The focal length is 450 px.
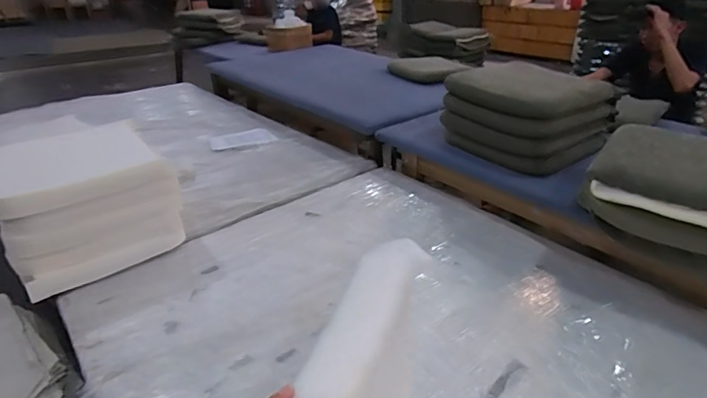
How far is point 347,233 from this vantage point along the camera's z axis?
1382mm

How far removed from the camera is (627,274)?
4.078 ft

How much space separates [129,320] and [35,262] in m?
0.30

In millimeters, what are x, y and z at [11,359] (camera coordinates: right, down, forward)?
(-807, 378, 1057)

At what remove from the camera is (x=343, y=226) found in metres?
1.42

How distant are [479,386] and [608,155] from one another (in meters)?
0.64

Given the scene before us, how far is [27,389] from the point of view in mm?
1005

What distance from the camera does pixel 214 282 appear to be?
123.0 centimetres

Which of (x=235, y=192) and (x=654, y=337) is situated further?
(x=235, y=192)

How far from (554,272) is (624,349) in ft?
0.98

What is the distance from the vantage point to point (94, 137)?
152.7 centimetres

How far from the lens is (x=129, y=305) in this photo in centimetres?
114.7

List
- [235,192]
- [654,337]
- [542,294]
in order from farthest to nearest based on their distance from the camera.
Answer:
[235,192] → [542,294] → [654,337]

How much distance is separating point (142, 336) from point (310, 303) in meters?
0.40

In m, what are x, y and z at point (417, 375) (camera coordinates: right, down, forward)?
(0.133, 0.365, 0.931)

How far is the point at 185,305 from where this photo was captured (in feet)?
3.79

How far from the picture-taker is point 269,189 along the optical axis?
65.91 inches

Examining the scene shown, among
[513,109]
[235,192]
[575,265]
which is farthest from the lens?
[235,192]

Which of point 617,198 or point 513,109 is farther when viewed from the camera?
point 513,109

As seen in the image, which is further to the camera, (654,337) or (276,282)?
(276,282)

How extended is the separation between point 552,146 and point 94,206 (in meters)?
1.33

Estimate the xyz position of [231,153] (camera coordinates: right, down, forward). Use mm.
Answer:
(-543, -203, 2001)

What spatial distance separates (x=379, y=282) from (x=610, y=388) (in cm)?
62.7
